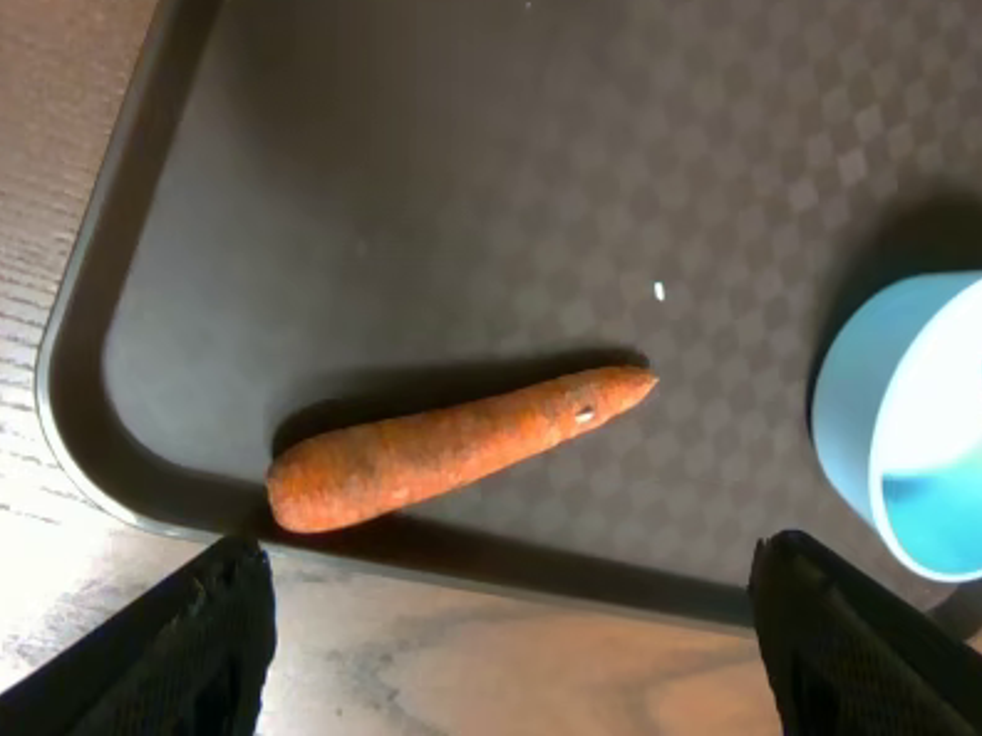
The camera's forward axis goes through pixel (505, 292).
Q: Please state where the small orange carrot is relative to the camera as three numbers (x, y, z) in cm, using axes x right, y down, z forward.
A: (-4.2, 5.2, 23.1)
